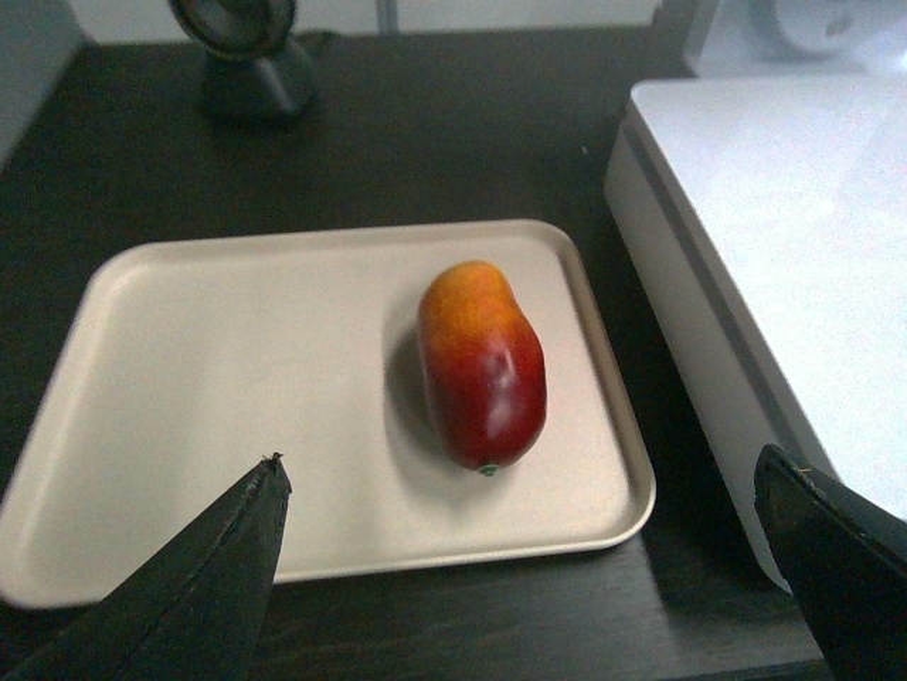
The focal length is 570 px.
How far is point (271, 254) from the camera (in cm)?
37.3
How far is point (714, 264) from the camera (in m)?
0.255
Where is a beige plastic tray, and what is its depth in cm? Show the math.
Position in the image: (214, 369)
Edges: (30, 434), (616, 371)
Size in the image = √((616 − 30)² + (434 − 371)²) = 589 px
True size ≈ 30.2 cm
Distance from the camera = focal length × true size ÷ size in the image = 570 × 30.2 ÷ 589 = 29.2 cm
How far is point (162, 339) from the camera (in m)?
0.331
